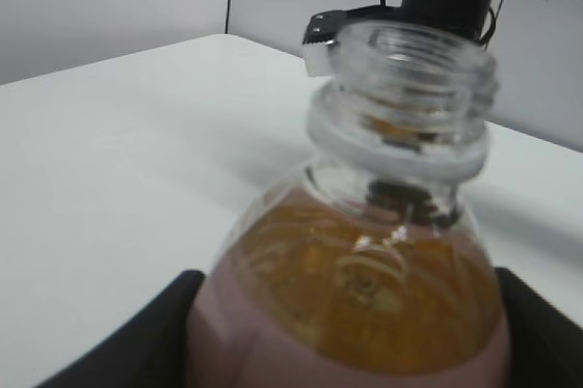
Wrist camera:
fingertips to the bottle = 41 mm
